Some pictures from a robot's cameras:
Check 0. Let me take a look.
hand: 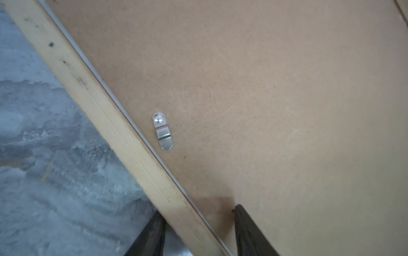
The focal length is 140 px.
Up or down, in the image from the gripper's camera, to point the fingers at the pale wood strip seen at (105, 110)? Up
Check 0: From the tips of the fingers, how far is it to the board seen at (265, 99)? 0.090 m
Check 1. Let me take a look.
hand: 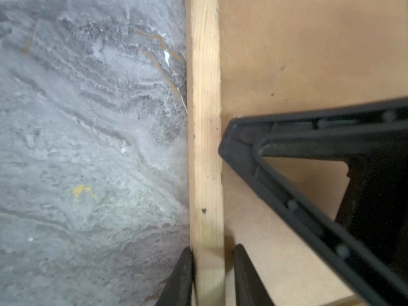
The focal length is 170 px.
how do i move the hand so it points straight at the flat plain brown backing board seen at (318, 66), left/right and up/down Right: 0.070 m, then up: 0.087 m
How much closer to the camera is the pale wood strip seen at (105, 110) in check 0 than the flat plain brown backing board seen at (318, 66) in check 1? 0.031 m
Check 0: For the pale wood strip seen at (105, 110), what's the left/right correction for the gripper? Left: 0.052 m
